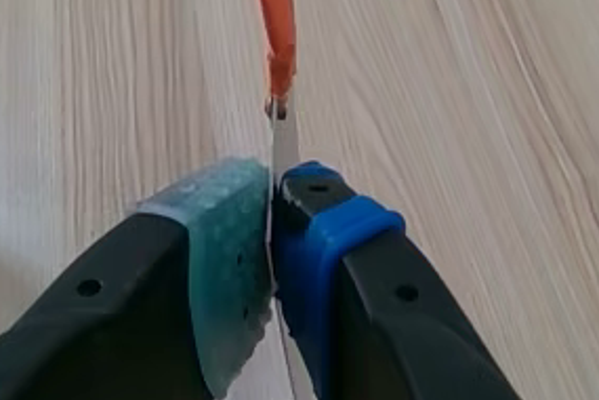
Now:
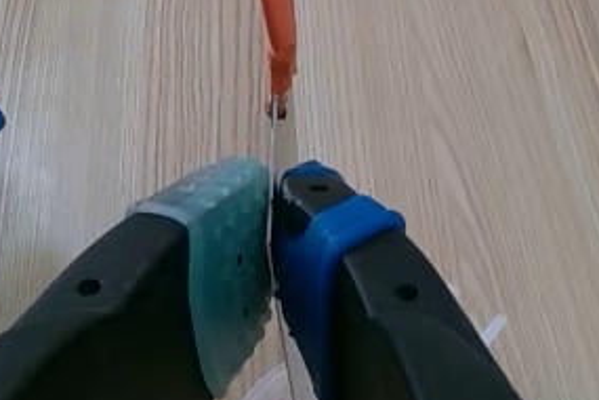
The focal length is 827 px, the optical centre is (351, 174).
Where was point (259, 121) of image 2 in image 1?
[176, 96]
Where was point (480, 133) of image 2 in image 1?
[395, 88]
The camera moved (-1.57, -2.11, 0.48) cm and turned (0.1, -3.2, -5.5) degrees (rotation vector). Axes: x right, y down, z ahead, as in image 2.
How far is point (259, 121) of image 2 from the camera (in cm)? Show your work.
Same point in image 1: (176, 96)
Lens distortion: small
With the camera's turn undone = (176, 96) rotated by (-0.1, 3.2, 5.5) degrees = (232, 84)
Shift in y = 84 - 121 = -37 px
Pixels from centre = 84 - 174 = -90 px
Depth = (focal length * move down - pixels from centre * move ahead) / shift = (827 * (-2.11) - (-90) * 0.48) / (-37) = (-1744.97 - (-43.2)) / (-37) = -1701.77 / (-37) = 46.0 cm
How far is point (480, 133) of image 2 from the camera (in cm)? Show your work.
Same point in image 1: (395, 88)
Lens distortion: small
With the camera's turn undone = (395, 88) rotated by (-0.1, 3.2, 5.5) degrees = (449, 96)
Shift in y = 96 - 133 = -37 px
Pixels from centre = 96 - 174 = -78 px
Depth = (focal length * move down - pixels from centre * move ahead) / shift = (827 * (-2.11) - (-78) * 0.48) / (-37) = (-1744.97 - (-37.44)) / (-37) = -1707.53 / (-37) = 46.1 cm
